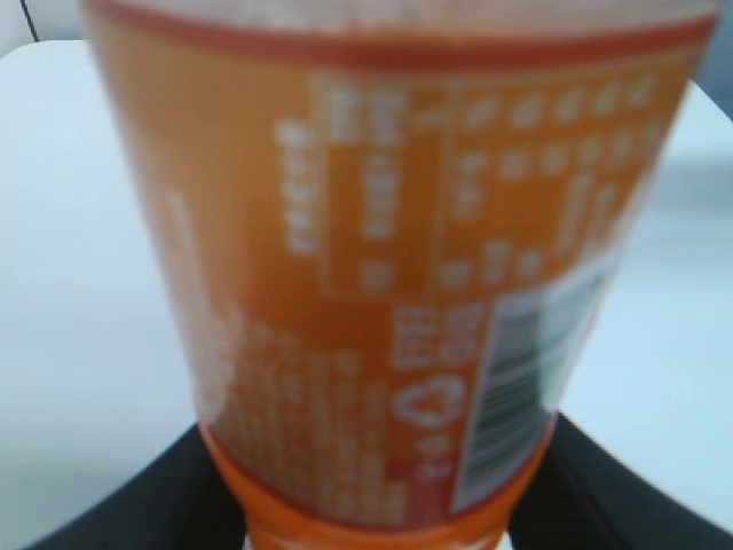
With the spot at <638, 297> set to zero depth, the spot at <17, 76> sits at 17.6 cm.
The distance from the camera to the spot at <70, 343> is 23.0 cm.
The real-world distance between the spot at <133, 261> and the spot at <70, 343> is approximately 5.2 cm.
The spot at <133, 261> has a depth from the camera of 27.0 cm.
The camera sees the spot at <127, 444> at a depth of 19.6 cm.
